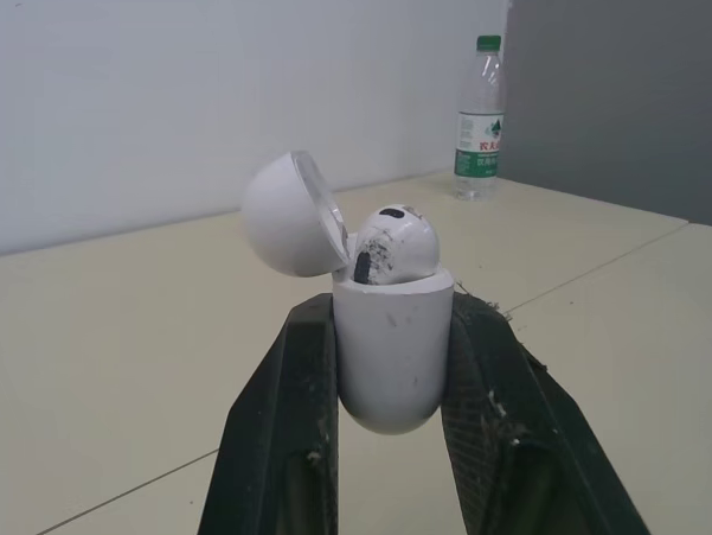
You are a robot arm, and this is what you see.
Query: What's the distance to point (453,407) from the camera position? In inches, please. Format: JSON
Result: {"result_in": 3.1}
Query: Give an estimate of the distance between point (466,166) and point (617,267). In inches, please. Format: JSON
Result: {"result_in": 11.4}
Query: What's the distance to point (464,357) from the camera position? In inches, please. Format: JSON
Result: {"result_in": 2.9}
Query: Point (466,166) vs point (617,267), which is nearer the lens? Format: JSON
Result: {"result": "point (617,267)"}
Query: How far does point (446,371) lie from the point of view of this shot? In inches, please. Format: JSON
Result: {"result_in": 3.2}
